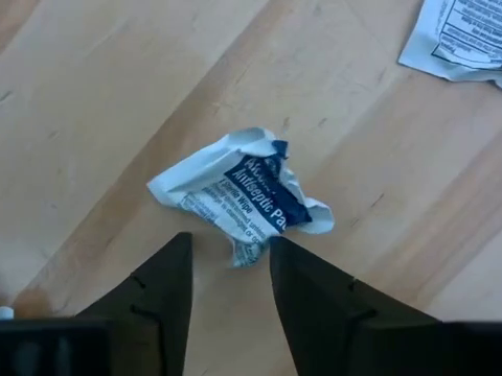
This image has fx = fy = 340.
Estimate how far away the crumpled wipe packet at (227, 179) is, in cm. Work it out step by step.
Actual span ≈ 3.5 cm
Opposite edges: (207, 146), (265, 240)
Apparent span = √((265 − 207)² + (240 − 146)²) = 110 px
Distance = focal length × actual span / apparent span = 340 × 3.5 / 110 = 10.8 cm
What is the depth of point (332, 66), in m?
0.10
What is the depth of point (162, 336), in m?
0.07
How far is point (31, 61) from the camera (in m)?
0.09
